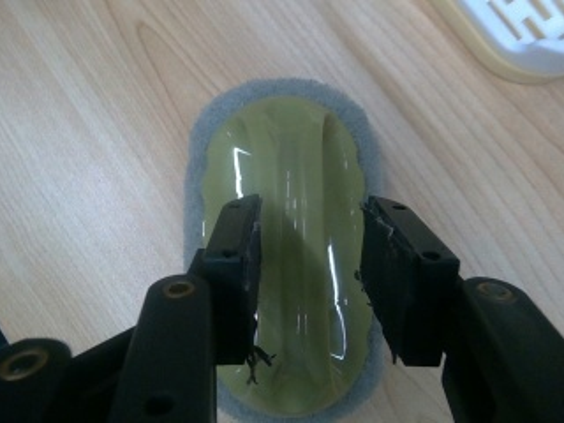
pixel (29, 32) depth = 175 millimeters.
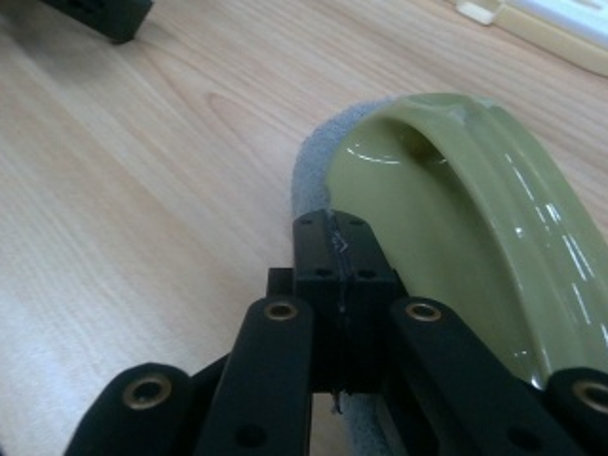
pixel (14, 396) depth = 115 millimeters.
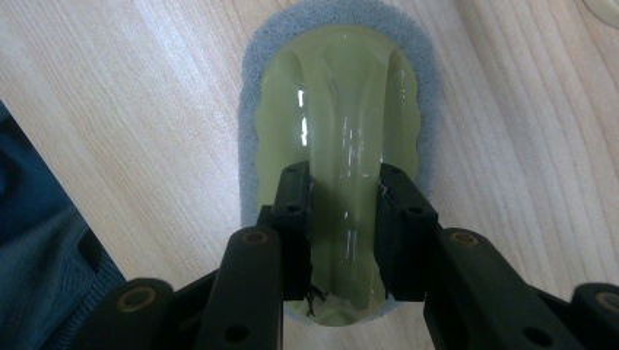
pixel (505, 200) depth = 152 millimeters.
